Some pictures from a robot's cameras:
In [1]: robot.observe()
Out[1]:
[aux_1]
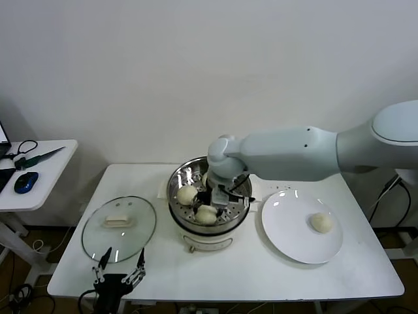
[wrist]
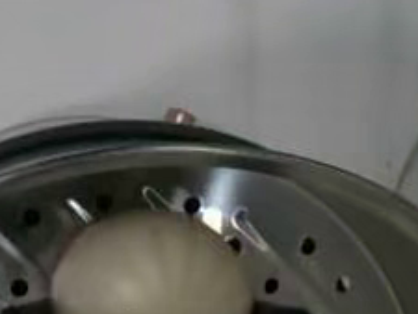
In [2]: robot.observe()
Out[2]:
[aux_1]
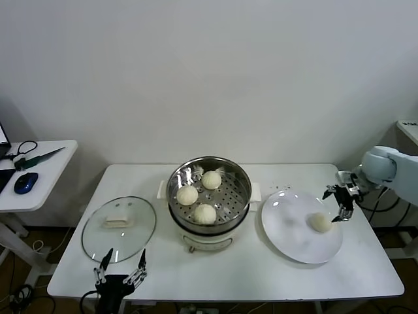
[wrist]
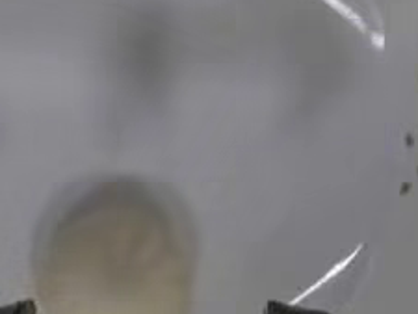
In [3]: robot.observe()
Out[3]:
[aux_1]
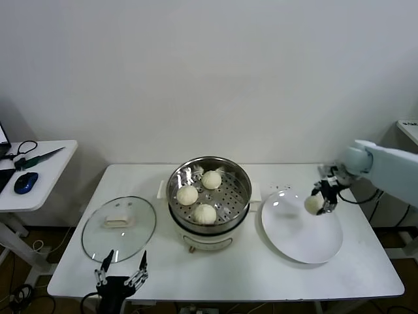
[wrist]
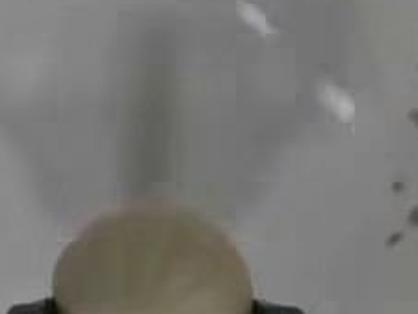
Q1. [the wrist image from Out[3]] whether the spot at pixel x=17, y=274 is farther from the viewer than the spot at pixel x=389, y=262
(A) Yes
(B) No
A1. B

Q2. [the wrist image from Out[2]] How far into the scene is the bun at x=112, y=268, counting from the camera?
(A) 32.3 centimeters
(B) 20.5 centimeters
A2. A

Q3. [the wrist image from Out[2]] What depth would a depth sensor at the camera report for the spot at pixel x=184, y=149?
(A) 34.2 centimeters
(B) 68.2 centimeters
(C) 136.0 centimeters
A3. A

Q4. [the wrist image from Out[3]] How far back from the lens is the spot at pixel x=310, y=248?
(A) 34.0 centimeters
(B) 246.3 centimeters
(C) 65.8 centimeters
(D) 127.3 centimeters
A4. A

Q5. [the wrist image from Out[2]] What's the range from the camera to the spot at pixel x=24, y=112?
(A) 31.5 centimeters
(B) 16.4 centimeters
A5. A

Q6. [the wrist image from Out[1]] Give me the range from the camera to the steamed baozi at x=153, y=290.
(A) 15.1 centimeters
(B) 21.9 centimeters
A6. B

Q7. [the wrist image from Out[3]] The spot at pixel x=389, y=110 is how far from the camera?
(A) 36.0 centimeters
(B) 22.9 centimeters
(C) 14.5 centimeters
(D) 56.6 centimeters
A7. A

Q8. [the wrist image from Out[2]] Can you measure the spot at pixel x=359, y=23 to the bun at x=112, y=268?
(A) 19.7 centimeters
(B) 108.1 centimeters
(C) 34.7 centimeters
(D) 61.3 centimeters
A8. A

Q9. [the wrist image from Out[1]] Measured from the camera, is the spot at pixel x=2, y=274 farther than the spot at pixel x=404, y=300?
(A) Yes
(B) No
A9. B

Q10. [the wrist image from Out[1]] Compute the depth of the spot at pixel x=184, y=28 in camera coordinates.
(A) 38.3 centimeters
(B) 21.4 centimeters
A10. A

